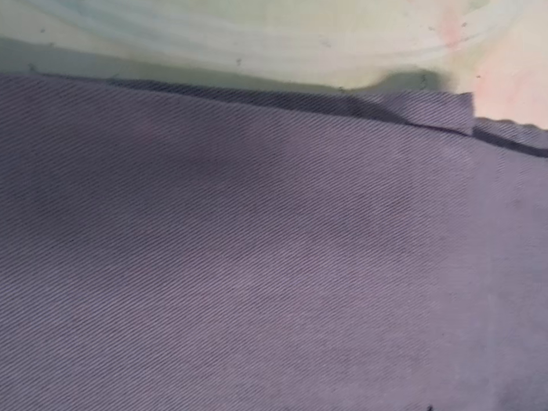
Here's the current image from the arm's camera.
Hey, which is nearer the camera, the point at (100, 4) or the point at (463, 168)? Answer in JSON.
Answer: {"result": "point at (100, 4)"}
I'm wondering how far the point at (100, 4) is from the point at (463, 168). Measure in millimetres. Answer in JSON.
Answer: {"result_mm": 185}
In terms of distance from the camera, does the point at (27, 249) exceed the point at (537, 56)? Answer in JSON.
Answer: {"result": false}
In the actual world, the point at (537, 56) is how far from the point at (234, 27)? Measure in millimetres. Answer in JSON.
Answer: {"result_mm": 177}
